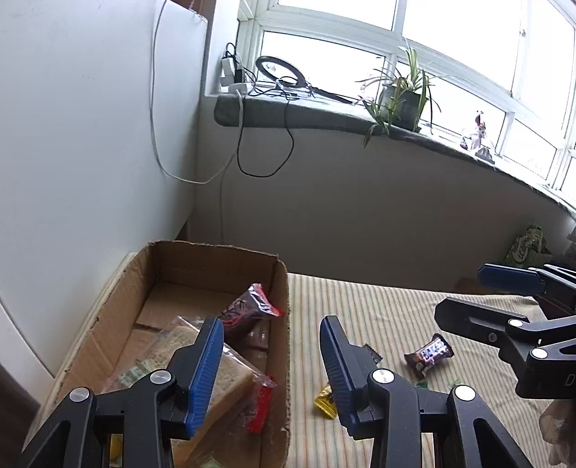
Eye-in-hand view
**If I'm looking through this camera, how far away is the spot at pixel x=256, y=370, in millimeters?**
Looks like 202 mm.

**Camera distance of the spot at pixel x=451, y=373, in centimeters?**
Around 28.4 cm.

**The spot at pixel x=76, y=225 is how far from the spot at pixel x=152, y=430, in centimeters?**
The distance is about 28.2 cm.

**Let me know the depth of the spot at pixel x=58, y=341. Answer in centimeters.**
Roughly 20.8 cm.

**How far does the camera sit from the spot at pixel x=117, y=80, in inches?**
10.3 in or so.

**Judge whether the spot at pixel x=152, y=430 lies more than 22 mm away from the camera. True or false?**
true

